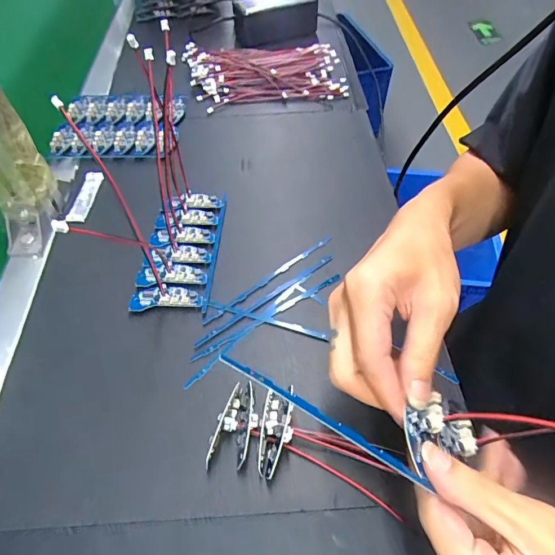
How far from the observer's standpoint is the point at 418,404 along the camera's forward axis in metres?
0.22

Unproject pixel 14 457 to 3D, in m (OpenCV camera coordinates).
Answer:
(-0.193, 0.133, 0.291)

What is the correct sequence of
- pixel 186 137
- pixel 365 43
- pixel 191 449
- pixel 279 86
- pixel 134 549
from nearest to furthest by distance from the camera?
pixel 134 549, pixel 191 449, pixel 186 137, pixel 279 86, pixel 365 43

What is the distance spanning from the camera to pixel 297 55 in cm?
62.5

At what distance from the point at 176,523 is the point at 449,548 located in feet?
0.56

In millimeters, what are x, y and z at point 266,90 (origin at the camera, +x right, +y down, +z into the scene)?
(-15, -261, 607)

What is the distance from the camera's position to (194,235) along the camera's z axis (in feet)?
1.38

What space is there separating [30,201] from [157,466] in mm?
292

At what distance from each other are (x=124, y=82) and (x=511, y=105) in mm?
552

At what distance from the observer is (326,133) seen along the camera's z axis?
549 mm

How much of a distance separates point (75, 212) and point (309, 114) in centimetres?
32.1

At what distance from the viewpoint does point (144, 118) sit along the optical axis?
56.1 centimetres

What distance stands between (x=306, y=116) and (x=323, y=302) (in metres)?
0.30

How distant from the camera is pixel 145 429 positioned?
0.30 meters

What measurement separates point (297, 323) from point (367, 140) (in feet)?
1.02

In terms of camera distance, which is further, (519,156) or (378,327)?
(519,156)

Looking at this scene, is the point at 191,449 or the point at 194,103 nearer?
the point at 191,449

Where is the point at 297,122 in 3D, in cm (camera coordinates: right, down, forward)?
(2.6, -20.1, 56.1)

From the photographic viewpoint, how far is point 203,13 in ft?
2.47

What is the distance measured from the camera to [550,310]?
0.953 feet

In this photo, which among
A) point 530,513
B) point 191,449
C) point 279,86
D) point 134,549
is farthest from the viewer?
point 279,86

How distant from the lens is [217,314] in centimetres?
36.6

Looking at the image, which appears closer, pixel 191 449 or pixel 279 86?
pixel 191 449
